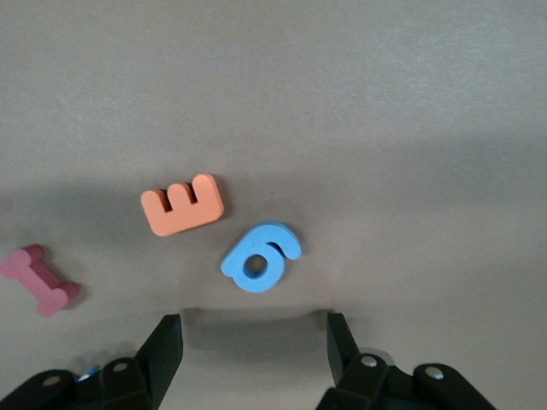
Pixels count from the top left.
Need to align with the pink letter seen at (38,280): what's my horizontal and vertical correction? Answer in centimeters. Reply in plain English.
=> Shift 10 centimetres to the left and 3 centimetres up.
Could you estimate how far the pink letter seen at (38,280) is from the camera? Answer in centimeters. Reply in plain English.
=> Around 15 centimetres.
